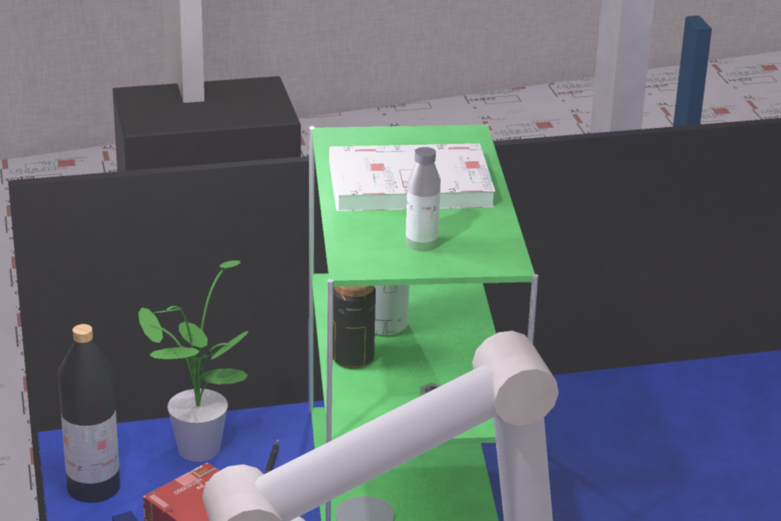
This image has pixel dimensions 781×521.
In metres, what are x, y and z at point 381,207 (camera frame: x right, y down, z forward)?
(-0.013, -0.080, 2.677)

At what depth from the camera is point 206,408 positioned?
304.2 centimetres

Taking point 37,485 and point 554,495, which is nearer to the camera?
point 554,495

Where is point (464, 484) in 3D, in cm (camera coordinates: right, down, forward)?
(12.4, 37.7, 300.8)

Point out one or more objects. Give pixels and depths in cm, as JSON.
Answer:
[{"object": "pen", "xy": [272, 457], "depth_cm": 305.9}]

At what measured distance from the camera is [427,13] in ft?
19.92

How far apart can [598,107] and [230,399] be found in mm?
1399

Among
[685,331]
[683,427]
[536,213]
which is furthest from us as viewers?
[685,331]

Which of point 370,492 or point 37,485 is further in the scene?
point 37,485

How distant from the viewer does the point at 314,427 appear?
123.65 inches

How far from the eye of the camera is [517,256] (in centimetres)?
256.6

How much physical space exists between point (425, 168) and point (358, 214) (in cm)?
18.9

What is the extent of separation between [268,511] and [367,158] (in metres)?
0.69

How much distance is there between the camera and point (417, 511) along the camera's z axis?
2.94m

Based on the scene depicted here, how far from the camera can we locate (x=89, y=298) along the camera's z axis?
3367 millimetres

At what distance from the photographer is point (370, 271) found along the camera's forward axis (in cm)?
251.9

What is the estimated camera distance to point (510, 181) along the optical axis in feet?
11.33

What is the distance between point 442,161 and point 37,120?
3229 millimetres
